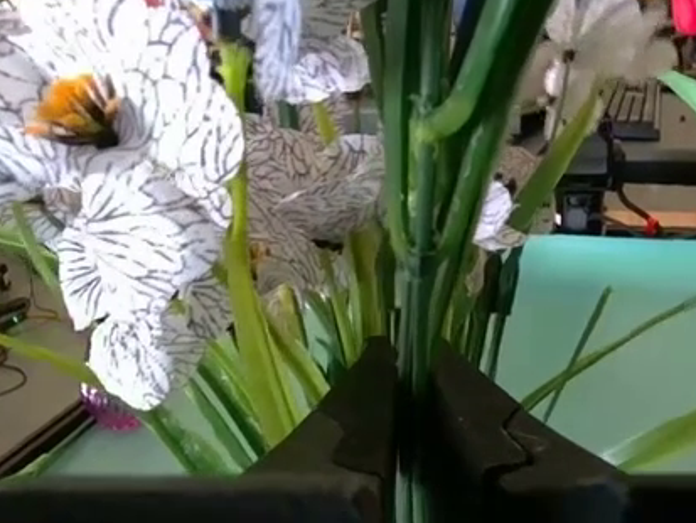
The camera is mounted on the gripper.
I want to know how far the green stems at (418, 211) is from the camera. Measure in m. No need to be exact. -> In this image, the depth of the green stems at (418, 211) is roughly 0.08 m.
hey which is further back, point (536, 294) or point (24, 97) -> Of the pair point (536, 294) and point (24, 97), the one farther out is point (536, 294).
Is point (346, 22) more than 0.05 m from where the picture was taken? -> yes
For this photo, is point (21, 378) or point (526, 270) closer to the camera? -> The nearer to the camera, of point (21, 378) and point (526, 270), is point (526, 270).
